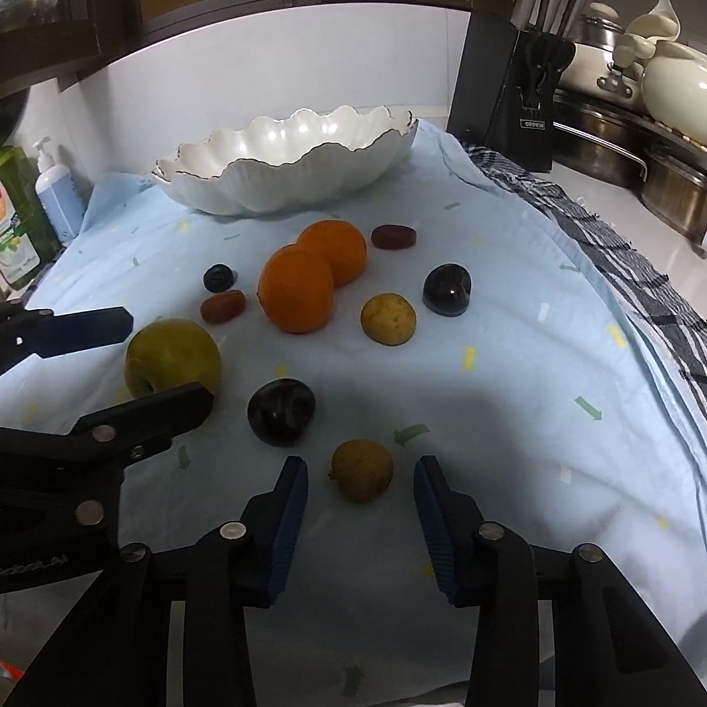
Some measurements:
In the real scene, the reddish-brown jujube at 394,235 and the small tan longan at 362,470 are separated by 6.7 inches, point to point.
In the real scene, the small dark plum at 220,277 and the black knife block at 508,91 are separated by 15.3 inches, point to point.
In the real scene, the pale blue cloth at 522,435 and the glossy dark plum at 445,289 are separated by 3.4 inches, point to point.
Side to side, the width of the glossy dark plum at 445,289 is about 1.0 inches.
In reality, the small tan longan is 0.9 inches wide.
